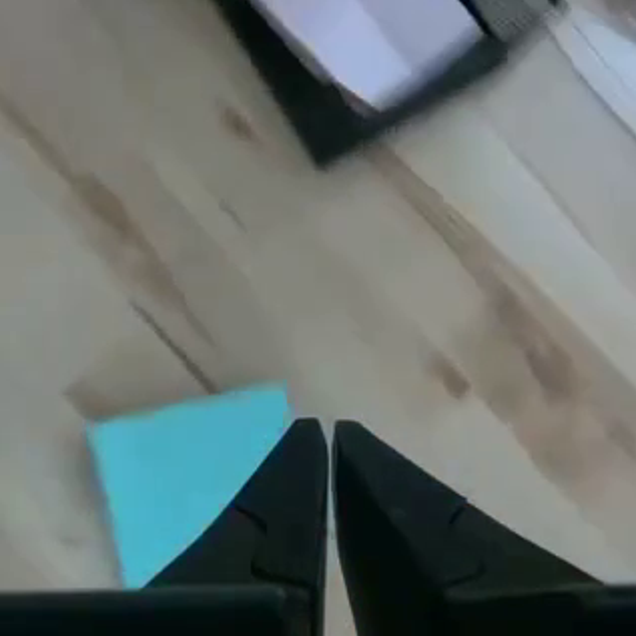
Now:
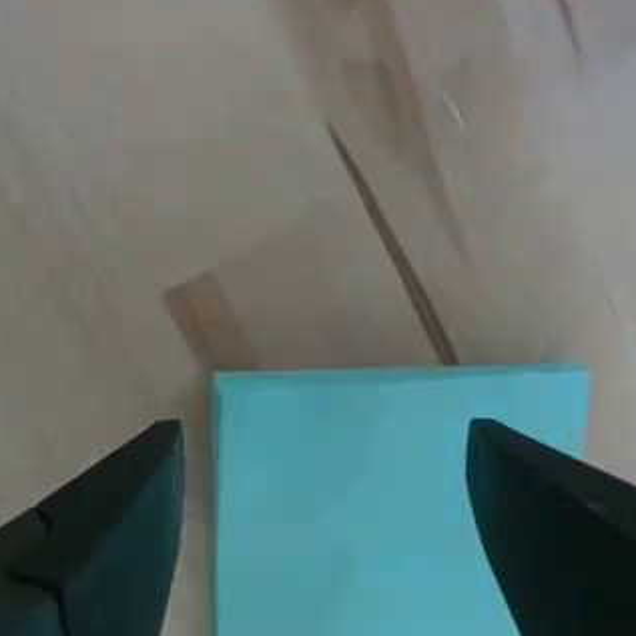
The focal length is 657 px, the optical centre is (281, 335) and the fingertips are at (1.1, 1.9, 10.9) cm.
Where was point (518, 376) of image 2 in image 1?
[246, 395]
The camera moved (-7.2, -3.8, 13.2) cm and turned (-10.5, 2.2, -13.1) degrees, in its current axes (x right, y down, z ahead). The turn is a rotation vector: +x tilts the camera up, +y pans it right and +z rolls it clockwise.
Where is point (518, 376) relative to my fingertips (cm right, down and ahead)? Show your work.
In image 1: (246, 395)
Lens distortion: small
Without the rotation = (246, 395) rotated by (10.5, -2.2, 13.1) degrees = (222, 263)
Parallax in x = 222 - 518 = -296 px
Pixels from centre = 222 - 281 = -59 px
Depth = (focal length · move right - pixels from centre · move ahead) / parallax = (657 · (-7.2) - (-59) · 13.2) / (-296) = (-4730.4 - (-778.8)) / (-296) = -3951.6 / (-296) = 13.3 cm
Right of the camera = (x - centre x) · depth / focal length = (518 - 281) · 13.3 / 657 = 4.8 cm
Down from the camera = (y - centre y) · depth / focal length = (376 - 335) · 13.3 / 657 = 0.8 cm
Offset = (right, down, depth) - fingertips = (4.8, 0.8, 13.3) - (1.1, 1.9, 10.9) = (3.7, -1.1, 2.4) cm
Would the fingertips close on that exact spot? no
